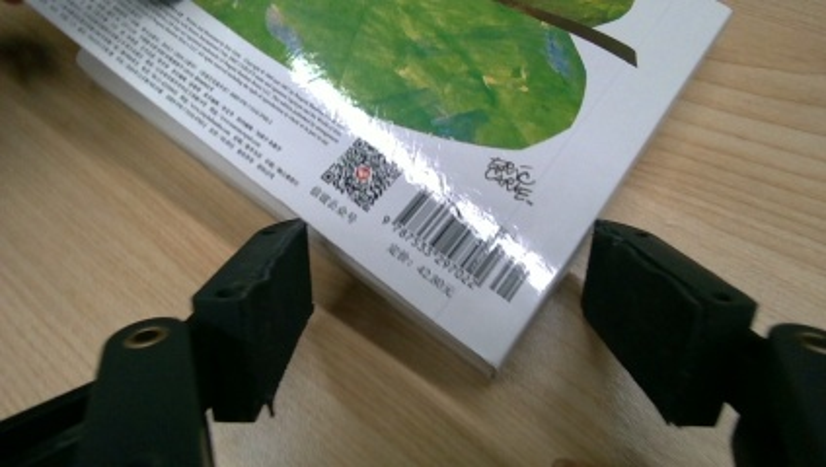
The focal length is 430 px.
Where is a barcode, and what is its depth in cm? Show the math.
Pixel: (429, 218)
Edge pixels: (409, 201), (521, 283)
Size in pixels = √((521 - 409)² + (283 - 201)²) = 139 px
Real size ≈ 3.2 cm
Distance = focal length × real size / size in pixels = 430 × 3.2 / 139 = 9.9 cm
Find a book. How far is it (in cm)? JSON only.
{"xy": [437, 125], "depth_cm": 10.9}
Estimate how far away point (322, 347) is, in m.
0.105
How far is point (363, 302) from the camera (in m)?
0.109
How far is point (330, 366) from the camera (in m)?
0.103
